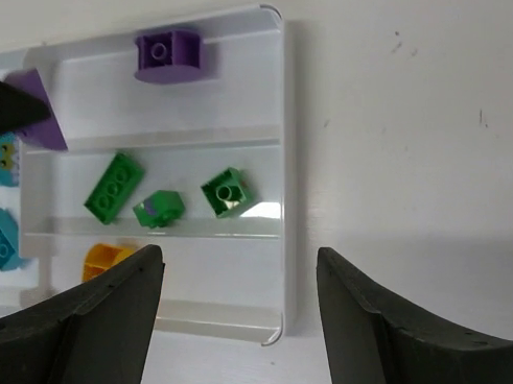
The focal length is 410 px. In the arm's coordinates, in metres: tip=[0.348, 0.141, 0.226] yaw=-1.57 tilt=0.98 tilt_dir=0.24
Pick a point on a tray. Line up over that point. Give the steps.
Tray: pixel (229, 284)
Where the gripper would land: (331, 243)
Error right in the image ~ -0.088 m
Error up in the image ~ -0.037 m
Image right, in the arm's axes = (cos(yaw), sin(yaw)) = (cos(-1.57), sin(-1.57)) = (0.001, -1.000)
Image up, in the arm's axes = (-sin(yaw), cos(yaw)) = (1.000, 0.001)
Move = error right * image right + error up * image up = -0.088 * (0.001, -1.000) + (-0.037) * (1.000, 0.001) = (-0.037, 0.088) m
Goal = tip + move = (0.348, 0.141) + (-0.037, 0.088) = (0.311, 0.229) m
Distance to move = sqrt((-0.037)**2 + 0.088**2) = 0.095 m
Lined up already (within 0.02 m)? 0.095 >= 0.02, so no
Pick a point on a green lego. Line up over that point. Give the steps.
Green lego: pixel (122, 175)
Where the gripper would land: (331, 243)
Error right in the image ~ -0.193 m
Error up in the image ~ 0.062 m
Image right, in the arm's axes = (cos(yaw), sin(yaw)) = (cos(-1.57), sin(-1.57)) = (0.001, -1.000)
Image up, in the arm's axes = (-sin(yaw), cos(yaw)) = (1.000, 0.001)
Move = error right * image right + error up * image up = -0.193 * (0.001, -1.000) + 0.062 * (1.000, 0.001) = (0.062, 0.193) m
Goal = tip + move = (0.348, 0.141) + (0.062, 0.193) = (0.410, 0.334) m
Distance to move = sqrt(0.062**2 + 0.193**2) = 0.203 m
Lined up already (within 0.02 m)? 0.203 >= 0.02, so no
